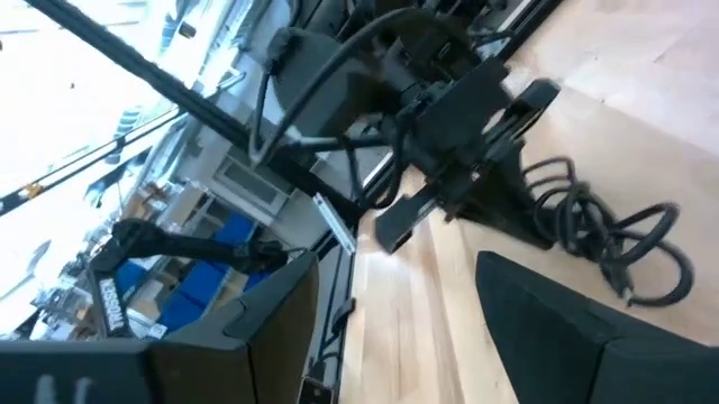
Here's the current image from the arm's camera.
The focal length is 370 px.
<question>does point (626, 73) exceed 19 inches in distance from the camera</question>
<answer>No.</answer>
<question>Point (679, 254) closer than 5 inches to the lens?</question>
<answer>No.</answer>
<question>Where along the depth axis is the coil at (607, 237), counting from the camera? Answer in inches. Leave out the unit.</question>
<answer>9.2</answer>
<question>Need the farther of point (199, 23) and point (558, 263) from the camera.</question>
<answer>point (199, 23)</answer>
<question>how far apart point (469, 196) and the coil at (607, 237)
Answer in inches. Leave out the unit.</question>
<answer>3.6</answer>
